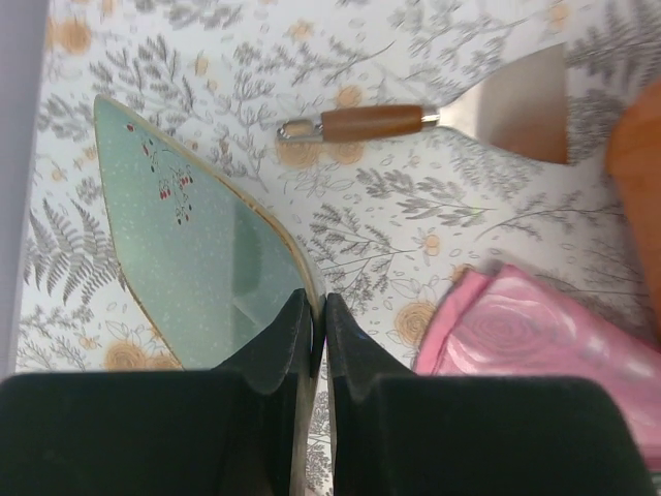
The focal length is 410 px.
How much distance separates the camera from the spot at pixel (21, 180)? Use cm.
Approximately 38.5 centimeters.
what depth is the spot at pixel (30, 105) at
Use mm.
Approximately 373 millimeters.
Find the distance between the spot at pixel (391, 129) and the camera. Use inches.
Approximately 12.2 inches.
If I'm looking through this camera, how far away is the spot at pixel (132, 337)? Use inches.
Approximately 15.1 inches.
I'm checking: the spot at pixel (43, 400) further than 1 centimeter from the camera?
Yes.
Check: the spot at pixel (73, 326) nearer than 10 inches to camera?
No.
